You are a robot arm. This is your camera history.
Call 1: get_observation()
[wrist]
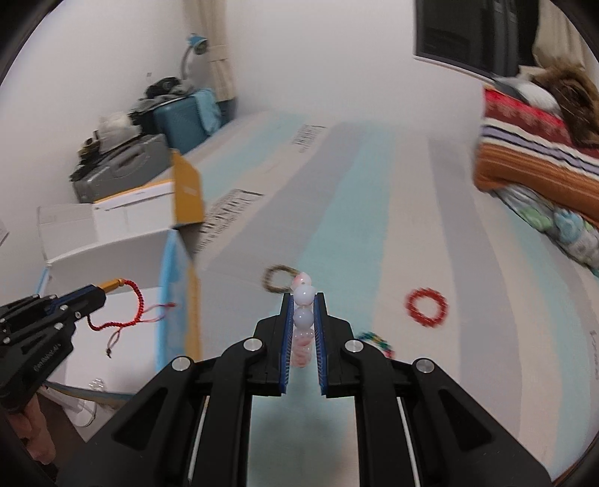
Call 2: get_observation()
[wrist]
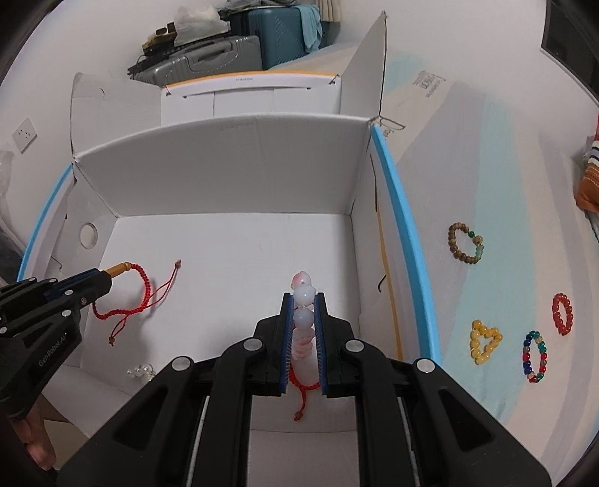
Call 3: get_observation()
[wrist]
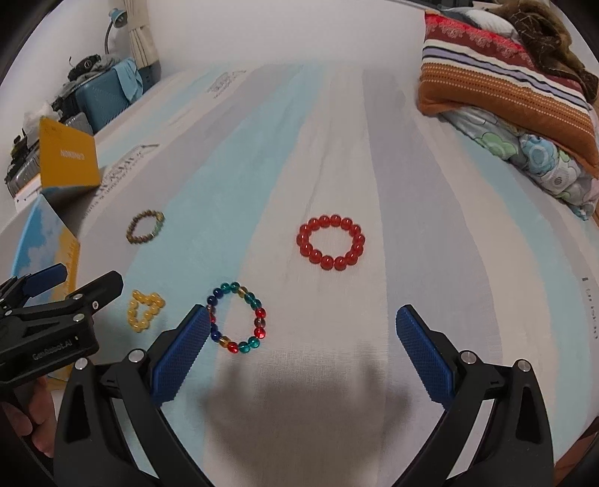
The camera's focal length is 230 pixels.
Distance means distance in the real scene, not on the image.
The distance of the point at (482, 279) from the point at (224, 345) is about 299 mm.
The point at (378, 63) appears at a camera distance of 748 mm.
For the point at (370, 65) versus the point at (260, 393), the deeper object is the point at (370, 65).
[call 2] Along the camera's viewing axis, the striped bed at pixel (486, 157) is 382 mm out.
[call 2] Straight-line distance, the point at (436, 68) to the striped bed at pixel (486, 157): 669 mm.
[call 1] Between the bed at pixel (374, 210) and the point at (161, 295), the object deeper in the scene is the bed at pixel (374, 210).
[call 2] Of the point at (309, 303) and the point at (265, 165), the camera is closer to the point at (309, 303).
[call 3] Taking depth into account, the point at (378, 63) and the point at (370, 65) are 42 mm apart.
